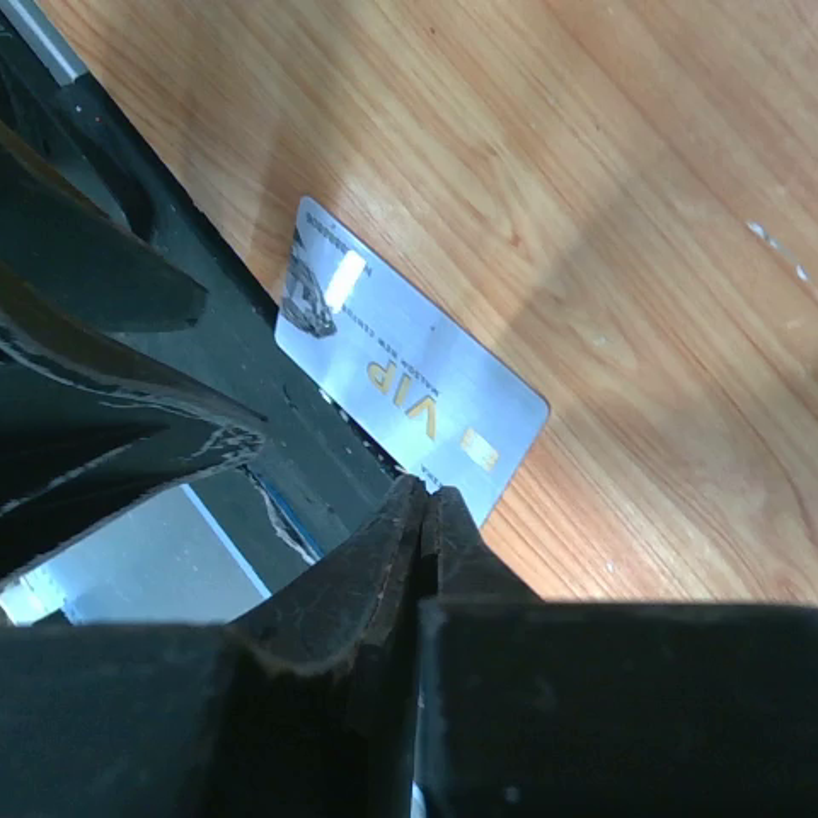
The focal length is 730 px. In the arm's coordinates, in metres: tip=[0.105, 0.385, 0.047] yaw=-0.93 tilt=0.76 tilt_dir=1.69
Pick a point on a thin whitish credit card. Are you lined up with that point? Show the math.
Thin whitish credit card: pixel (450, 413)
Where the gripper would land if lowered straight down: (520, 427)
Offset right in the picture ≈ -0.022 m
Offset up in the picture ≈ -0.005 m
Picture right, in the arm's axes = (cos(yaw), sin(yaw)) = (cos(-0.93), sin(-0.93)) = (0.598, -0.802)
Picture up, in the arm's axes = (-sin(yaw), cos(yaw)) = (0.802, 0.598)
Move = offset right × picture right + offset up × picture up = -0.022 × (0.598, -0.802) + (-0.005) × (0.802, 0.598) = (-0.017, 0.015) m
Target = tip + move = (0.105, 0.385) + (-0.017, 0.015) = (0.088, 0.400) m
Length of the move = √((-0.017)² + 0.015²) = 0.023 m
Lined up (within 0.02 m)? 0.023 ≥ 0.02, so no
